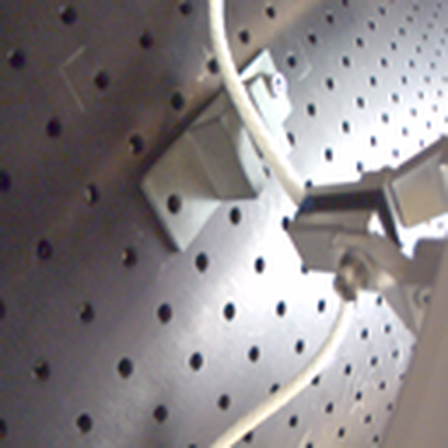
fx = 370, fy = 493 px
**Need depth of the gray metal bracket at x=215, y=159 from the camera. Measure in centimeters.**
15.5

